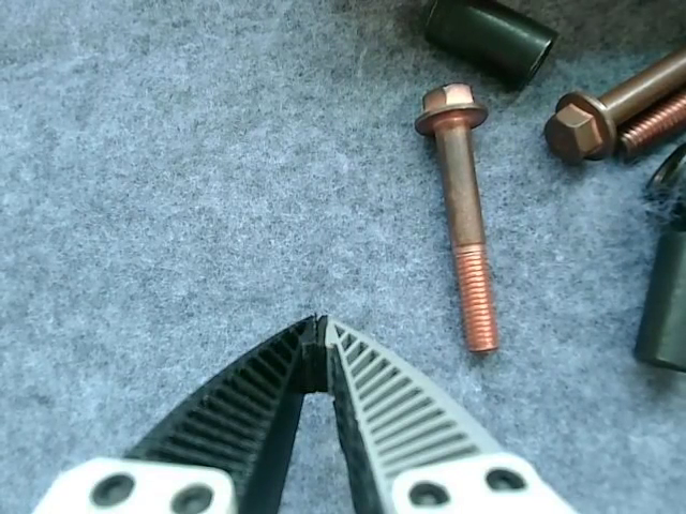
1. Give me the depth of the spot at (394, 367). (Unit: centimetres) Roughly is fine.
10
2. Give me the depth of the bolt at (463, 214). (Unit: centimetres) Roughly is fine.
13
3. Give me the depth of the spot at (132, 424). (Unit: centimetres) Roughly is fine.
14
